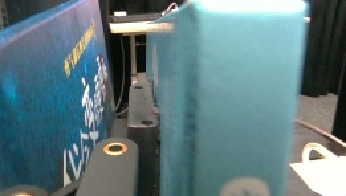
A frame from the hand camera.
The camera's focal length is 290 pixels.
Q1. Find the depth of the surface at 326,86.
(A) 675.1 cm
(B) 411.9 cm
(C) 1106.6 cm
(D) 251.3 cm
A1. D

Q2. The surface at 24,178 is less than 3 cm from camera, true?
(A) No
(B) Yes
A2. A

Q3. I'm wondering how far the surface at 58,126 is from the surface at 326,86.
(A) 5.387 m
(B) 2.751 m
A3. B

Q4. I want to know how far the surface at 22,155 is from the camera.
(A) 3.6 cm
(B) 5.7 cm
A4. B

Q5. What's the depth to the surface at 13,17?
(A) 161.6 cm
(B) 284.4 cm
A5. A

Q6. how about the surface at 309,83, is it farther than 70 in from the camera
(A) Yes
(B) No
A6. A

